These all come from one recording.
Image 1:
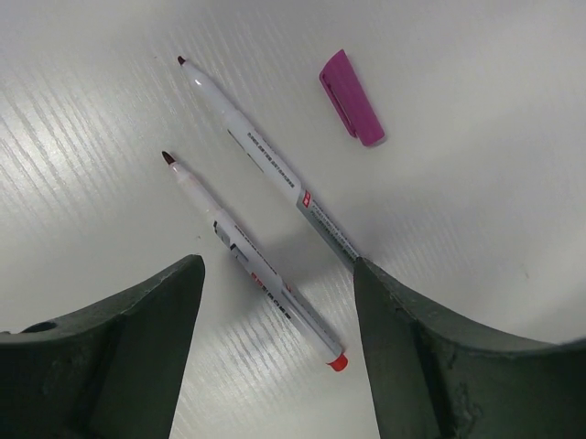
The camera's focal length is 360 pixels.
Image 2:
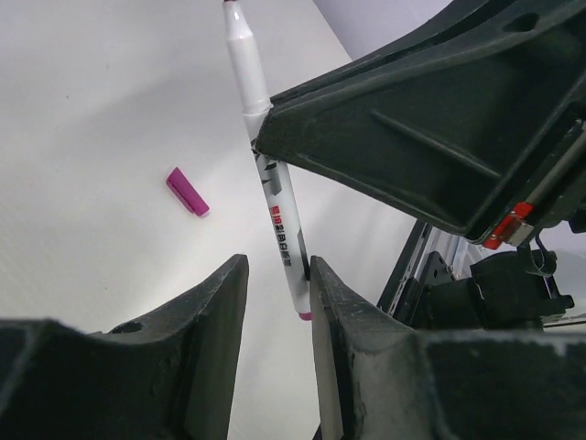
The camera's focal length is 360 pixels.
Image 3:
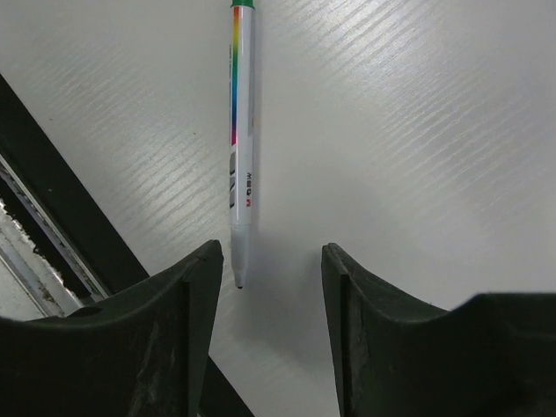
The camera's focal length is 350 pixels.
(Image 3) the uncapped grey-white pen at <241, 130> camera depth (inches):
6
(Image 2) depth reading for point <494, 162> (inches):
5
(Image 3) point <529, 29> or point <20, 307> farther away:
point <20, 307>
